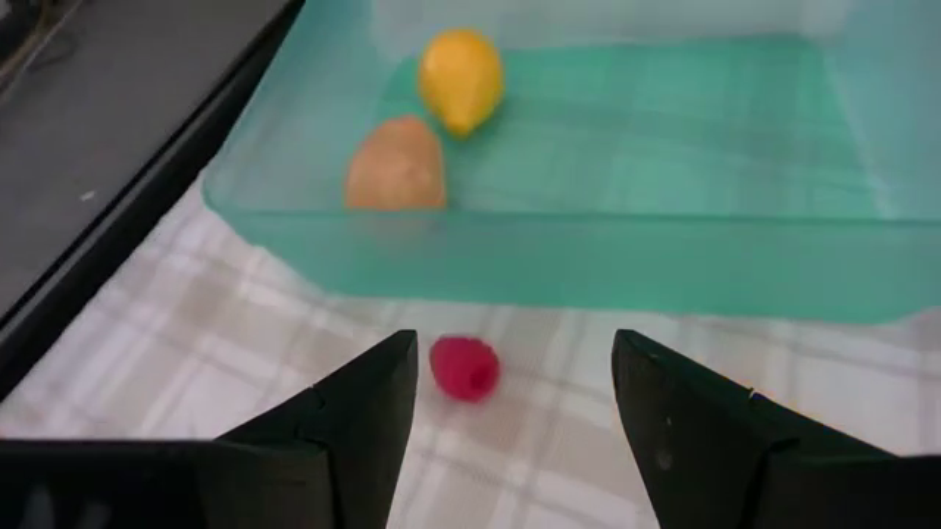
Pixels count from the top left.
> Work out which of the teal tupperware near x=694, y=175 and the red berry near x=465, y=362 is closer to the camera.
Out of the teal tupperware near x=694, y=175 and the red berry near x=465, y=362, closest to the camera is the red berry.
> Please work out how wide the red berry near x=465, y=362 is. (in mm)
The true width of the red berry near x=465, y=362 is 24 mm.
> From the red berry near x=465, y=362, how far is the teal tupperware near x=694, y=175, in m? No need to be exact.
The distance separating the red berry near x=465, y=362 and the teal tupperware near x=694, y=175 is roughly 0.13 m.
